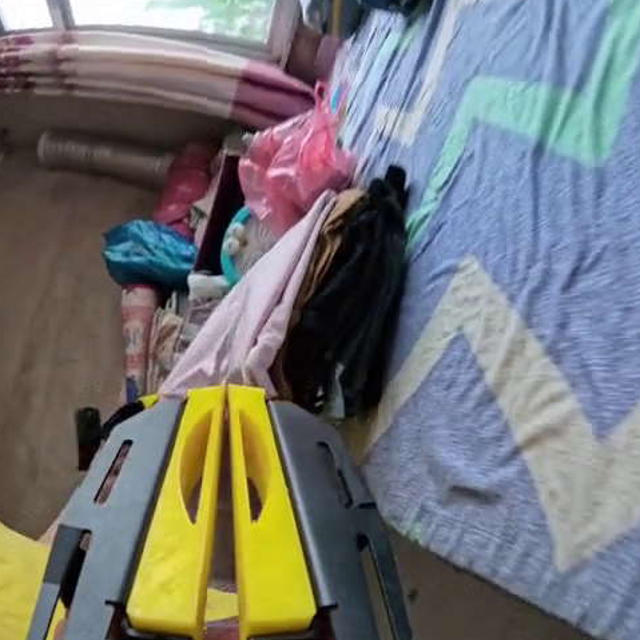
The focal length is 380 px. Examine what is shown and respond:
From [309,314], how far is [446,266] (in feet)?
0.48

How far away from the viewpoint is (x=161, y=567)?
0.06m

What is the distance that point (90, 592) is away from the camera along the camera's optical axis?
0.04 meters

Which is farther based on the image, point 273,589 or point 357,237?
point 357,237

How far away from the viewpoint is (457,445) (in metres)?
0.28

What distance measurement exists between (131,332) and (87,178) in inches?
50.92

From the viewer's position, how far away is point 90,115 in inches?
69.92

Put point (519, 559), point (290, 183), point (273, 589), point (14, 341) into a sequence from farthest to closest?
point (14, 341) → point (290, 183) → point (519, 559) → point (273, 589)

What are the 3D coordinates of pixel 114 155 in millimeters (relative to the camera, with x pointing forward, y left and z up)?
(1934, 1136, 1031)

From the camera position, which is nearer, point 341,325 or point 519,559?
point 519,559

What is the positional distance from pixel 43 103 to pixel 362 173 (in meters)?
2.10

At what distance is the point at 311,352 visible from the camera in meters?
0.39

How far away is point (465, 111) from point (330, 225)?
0.21 m

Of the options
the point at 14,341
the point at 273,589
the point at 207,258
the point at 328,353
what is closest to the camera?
the point at 273,589

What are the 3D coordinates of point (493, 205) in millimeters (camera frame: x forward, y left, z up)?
(329, -159, 105)

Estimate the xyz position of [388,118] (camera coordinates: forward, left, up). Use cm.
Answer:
(64.8, -13.7, 35.9)

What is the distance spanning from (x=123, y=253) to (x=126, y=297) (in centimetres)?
20.2

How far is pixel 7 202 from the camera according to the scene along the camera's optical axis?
6.065 ft

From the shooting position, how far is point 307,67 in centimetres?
169.3

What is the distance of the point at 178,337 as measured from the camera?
1.07 meters

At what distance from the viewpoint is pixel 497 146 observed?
1.098ft

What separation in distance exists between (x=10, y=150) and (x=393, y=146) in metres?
2.77

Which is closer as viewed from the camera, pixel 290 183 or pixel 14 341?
pixel 290 183
